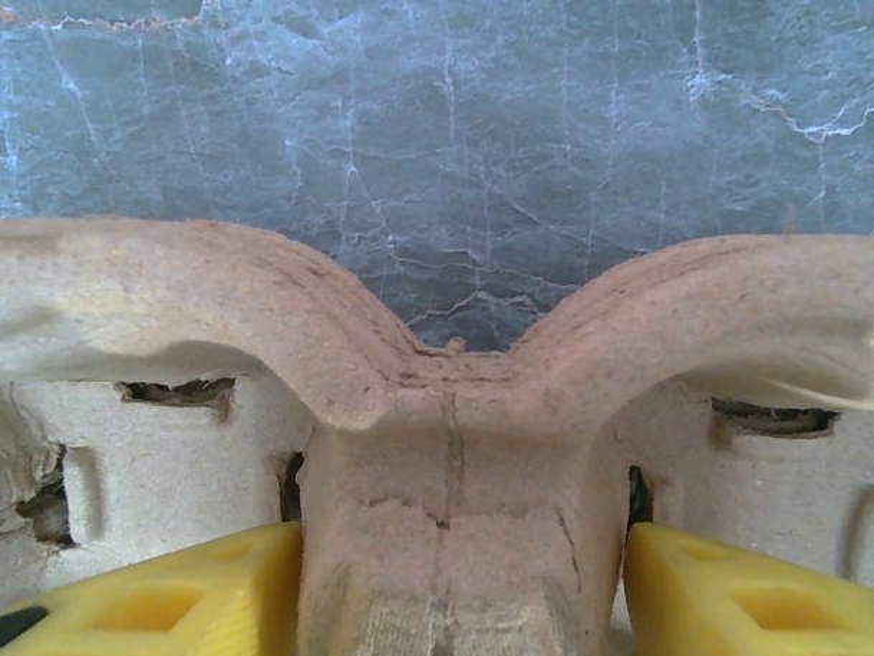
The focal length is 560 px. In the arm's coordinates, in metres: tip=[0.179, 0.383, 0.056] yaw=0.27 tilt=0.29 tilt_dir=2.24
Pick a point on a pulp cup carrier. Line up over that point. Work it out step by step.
Pulp cup carrier: at (444, 474)
Going straight down, the gripper lands at: (467, 550)
Gap right in the picture ≈ 0.000 m
Gap up in the picture ≈ 0.023 m
Picture right, in the arm's axes = (cos(yaw), sin(yaw)) = (cos(0.27), sin(0.27)) = (0.964, 0.267)
Picture up, in the arm's axes = (-sin(yaw), cos(yaw)) = (-0.267, 0.964)
Move = gap right · picture right + gap up · picture up = 0.000 · (0.964, 0.267) + 0.023 · (-0.267, 0.964) = (-0.006, 0.022) m
New position = tip + move = (0.179, 0.383) + (-0.006, 0.022) = (0.173, 0.405) m
Length of the move = √((-0.006)² + 0.022²) = 0.023 m
Lined up to begin with (within 0.02 m)? 0.023 ≥ 0.02, so no
